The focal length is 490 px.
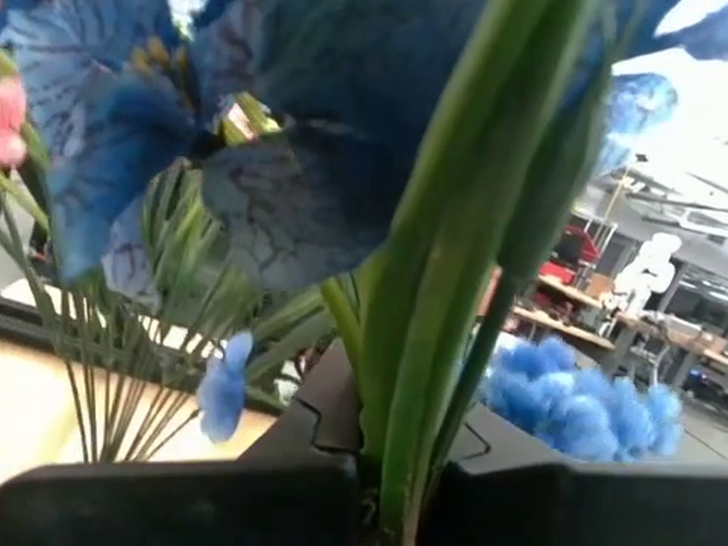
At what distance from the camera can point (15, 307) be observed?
0.57m

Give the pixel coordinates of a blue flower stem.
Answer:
[443, 304]

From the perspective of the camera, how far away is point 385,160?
6.5 cm

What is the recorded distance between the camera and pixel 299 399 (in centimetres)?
7.4

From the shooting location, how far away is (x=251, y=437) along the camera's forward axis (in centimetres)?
56.3

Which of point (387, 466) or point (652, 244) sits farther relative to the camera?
point (652, 244)

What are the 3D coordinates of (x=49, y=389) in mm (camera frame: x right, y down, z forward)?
(-334, 123, 488)

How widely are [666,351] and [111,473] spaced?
4611 mm

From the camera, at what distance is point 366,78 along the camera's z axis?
62mm

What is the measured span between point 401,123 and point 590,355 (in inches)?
162.53

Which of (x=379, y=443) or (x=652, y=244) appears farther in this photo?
(x=652, y=244)

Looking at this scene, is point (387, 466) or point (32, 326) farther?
point (32, 326)

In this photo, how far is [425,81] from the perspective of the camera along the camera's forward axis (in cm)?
6.1

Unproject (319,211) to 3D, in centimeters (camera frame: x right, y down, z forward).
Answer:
(-0.6, -0.9, 6.8)

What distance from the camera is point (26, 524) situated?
0.03m

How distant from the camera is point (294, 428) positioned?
6.5cm

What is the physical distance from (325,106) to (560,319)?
13.317 feet

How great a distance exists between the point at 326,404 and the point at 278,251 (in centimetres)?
2.4
